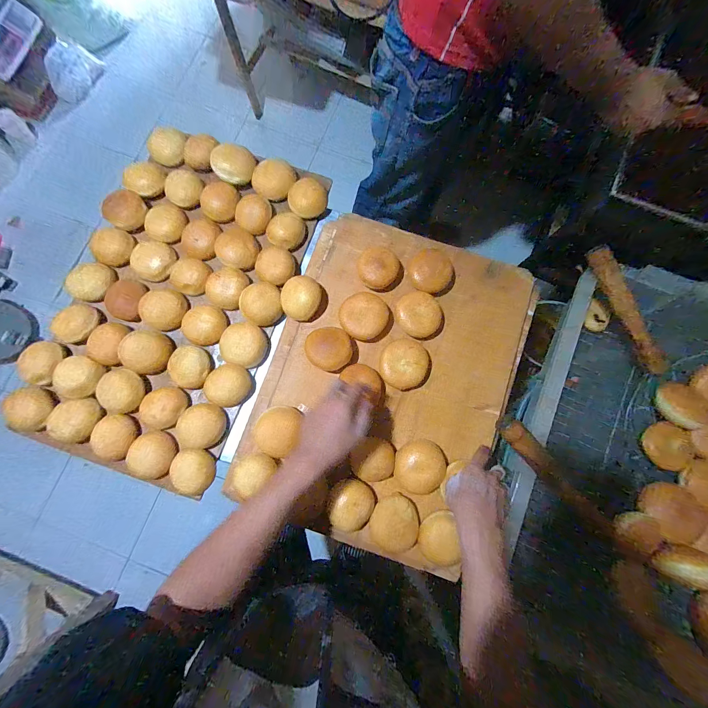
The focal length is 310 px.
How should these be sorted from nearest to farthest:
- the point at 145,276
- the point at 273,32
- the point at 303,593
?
the point at 303,593 < the point at 145,276 < the point at 273,32

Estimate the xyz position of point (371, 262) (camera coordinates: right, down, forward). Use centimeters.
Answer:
(3.3, -17.8, 61.0)

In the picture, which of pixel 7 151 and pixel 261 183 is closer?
pixel 261 183

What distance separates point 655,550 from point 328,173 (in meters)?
1.923

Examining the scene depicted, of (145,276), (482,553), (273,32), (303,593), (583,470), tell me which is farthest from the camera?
(273,32)

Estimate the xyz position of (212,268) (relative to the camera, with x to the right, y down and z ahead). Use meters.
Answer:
(-0.295, -0.178, 0.653)

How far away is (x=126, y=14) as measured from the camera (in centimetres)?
172.9

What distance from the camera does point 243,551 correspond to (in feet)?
1.209

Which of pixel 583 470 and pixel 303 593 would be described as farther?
pixel 583 470

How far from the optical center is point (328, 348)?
22.61 inches

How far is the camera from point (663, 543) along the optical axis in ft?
1.601

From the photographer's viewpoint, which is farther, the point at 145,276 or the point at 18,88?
the point at 18,88

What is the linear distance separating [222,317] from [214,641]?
1.692 feet

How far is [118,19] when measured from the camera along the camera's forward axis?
1.709 m

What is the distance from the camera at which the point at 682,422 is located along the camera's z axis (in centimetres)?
55.4

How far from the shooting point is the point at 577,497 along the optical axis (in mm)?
569

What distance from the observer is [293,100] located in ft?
5.278

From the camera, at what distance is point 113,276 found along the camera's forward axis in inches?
25.49

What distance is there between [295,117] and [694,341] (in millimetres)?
1863

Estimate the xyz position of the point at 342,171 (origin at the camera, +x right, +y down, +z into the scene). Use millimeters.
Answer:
(-68, -1024, 1758)

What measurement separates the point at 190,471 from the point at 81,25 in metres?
2.423

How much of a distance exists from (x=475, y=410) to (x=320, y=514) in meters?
0.343

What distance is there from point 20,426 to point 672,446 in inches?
46.80
